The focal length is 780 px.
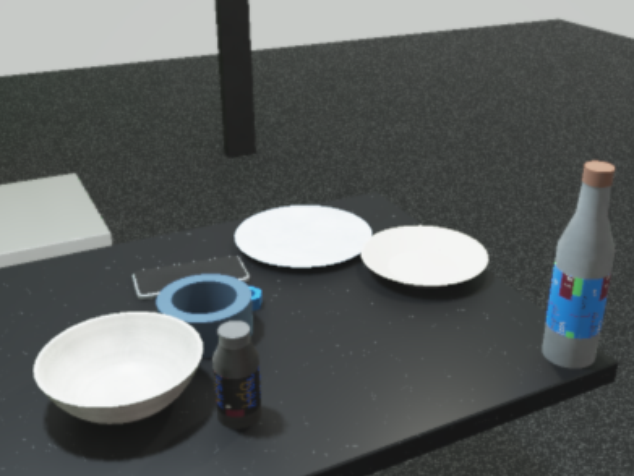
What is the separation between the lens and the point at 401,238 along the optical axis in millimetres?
1122

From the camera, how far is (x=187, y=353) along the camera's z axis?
84.2 cm

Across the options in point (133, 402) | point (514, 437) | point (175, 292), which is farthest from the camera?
point (514, 437)

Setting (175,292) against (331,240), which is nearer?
(175,292)

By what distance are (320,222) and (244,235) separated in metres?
0.125

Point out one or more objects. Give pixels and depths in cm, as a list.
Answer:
- plate (424, 256): 109.6 cm
- phone (167, 274): 104.8 cm
- bowl (119, 366): 86.2 cm

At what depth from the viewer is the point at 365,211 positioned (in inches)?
49.00

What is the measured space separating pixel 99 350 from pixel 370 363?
11.72 inches

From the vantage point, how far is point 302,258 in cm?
109.5

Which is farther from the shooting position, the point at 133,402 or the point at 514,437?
the point at 514,437

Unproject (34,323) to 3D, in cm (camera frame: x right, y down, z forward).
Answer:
(-34.0, 10.3, 95.9)

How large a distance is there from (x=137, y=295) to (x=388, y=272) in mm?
330

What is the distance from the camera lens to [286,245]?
3.709 feet

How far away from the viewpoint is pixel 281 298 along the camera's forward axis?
1.004 m

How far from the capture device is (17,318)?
3.182ft

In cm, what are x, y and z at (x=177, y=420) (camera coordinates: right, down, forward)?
(-14.0, 18.4, 79.4)

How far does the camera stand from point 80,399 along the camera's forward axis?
2.675 feet

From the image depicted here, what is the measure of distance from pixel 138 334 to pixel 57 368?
0.093 metres
